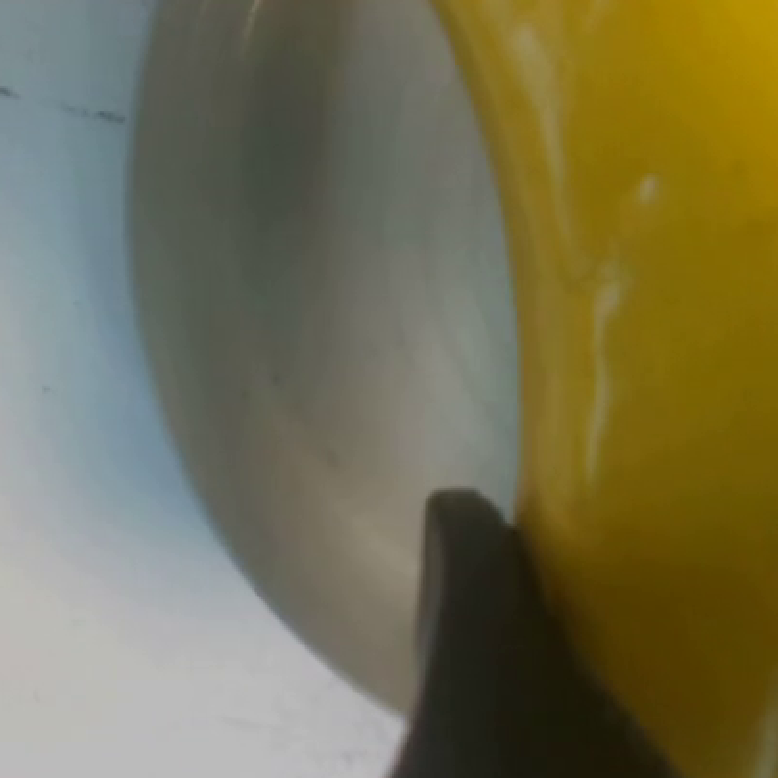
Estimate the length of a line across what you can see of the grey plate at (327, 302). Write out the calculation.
Physical span ≈ 5.6 cm
Edges: (141, 310), (508, 273)
Span in pixels = sqrt((508 - 141)^2 + (310 - 273)^2) = 369 px
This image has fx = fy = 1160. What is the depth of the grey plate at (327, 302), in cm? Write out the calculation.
Depth = focal length * physical span / span in pixels = 1160 * 5.6 / 369 = 17.6 cm
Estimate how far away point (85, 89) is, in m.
0.170
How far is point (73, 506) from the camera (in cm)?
19.7
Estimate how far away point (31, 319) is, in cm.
18.5
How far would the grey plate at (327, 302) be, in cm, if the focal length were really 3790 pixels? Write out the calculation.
Depth = focal length * physical span / span in pixels = 3790 * 5.6 / 369 = 57.5 cm
